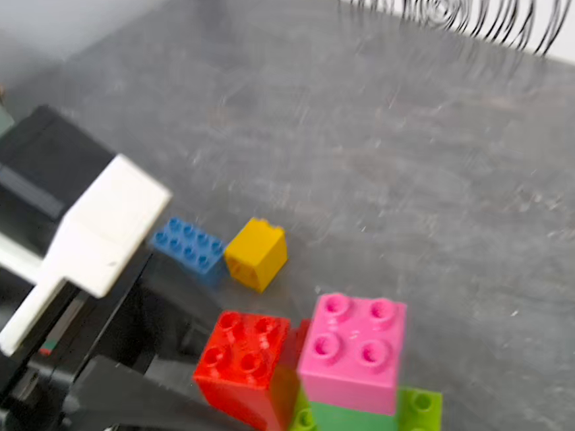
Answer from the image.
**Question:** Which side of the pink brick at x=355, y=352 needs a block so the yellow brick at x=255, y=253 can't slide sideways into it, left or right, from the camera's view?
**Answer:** Left

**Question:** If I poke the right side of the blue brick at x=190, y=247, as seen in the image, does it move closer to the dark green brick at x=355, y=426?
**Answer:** No

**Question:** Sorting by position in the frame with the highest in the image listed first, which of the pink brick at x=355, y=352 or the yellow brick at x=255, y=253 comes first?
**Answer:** The yellow brick

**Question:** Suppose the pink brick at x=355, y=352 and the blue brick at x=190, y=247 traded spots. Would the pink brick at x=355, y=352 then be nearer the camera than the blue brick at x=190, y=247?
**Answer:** No

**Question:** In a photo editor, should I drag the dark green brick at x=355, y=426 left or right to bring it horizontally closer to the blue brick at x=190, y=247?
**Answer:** Left

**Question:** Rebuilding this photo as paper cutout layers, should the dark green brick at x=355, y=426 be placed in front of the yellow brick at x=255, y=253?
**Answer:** Yes

